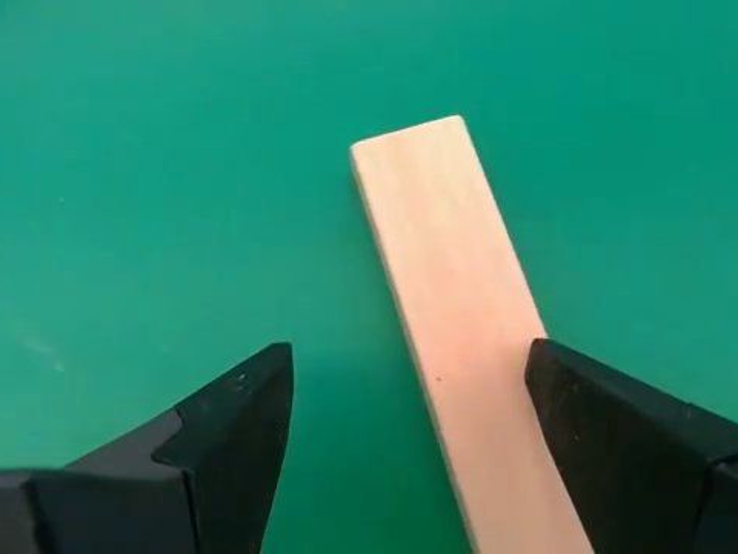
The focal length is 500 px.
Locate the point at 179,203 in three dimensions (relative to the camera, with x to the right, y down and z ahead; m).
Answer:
(-0.055, -0.021, 0.143)

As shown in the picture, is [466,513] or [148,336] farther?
[148,336]

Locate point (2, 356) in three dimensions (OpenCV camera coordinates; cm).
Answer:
(-9.9, 2.1, 13.2)

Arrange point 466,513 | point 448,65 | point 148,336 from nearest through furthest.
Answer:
point 466,513
point 148,336
point 448,65

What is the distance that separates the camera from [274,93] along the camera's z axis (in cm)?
15.2

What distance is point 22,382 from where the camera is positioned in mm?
130

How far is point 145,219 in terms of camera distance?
0.465 feet

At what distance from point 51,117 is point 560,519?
17.8 cm

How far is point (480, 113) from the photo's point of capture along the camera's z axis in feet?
0.487

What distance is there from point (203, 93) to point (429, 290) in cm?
9.4

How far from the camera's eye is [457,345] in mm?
118

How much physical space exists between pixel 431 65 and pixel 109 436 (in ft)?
0.455

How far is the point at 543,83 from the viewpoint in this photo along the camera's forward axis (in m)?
0.151

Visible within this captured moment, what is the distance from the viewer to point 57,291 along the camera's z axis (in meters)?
0.136

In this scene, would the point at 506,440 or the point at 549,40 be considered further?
the point at 549,40

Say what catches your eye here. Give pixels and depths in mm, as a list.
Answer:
- pale tan wooden bar (460, 325): 119 mm

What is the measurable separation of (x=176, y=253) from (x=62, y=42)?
0.084m

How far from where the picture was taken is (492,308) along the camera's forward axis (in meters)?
0.120
